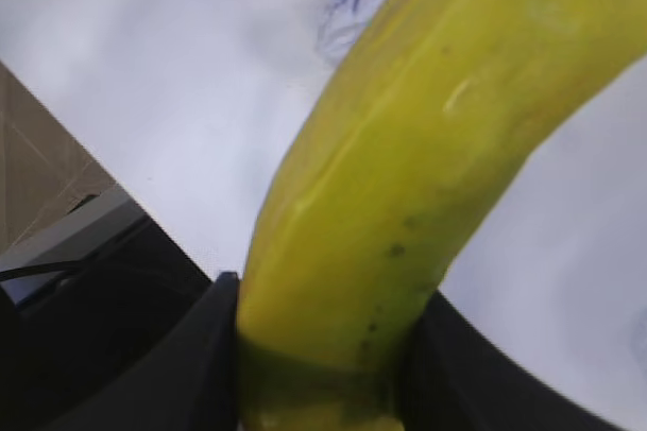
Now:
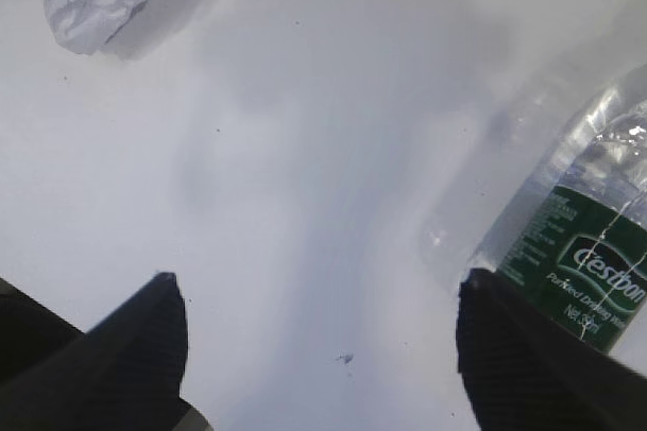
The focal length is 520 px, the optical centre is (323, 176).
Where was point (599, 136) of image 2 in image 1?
out of view
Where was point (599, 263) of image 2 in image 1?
out of view
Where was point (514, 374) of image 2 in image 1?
on the gripper
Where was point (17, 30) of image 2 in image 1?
[264, 28]
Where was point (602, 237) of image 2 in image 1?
out of view
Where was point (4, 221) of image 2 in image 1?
[208, 209]
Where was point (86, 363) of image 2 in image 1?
on the gripper
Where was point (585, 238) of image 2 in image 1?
out of view
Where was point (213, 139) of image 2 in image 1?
hidden
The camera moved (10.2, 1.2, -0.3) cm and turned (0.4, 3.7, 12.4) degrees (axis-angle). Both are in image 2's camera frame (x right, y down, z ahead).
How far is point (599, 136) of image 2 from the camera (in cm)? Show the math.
In image 1: out of view, so can't triangulate
Depth by eye ≈ 27.6 cm
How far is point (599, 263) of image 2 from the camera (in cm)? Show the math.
In image 1: out of view, so can't triangulate
Depth by eye ≈ 22.5 cm
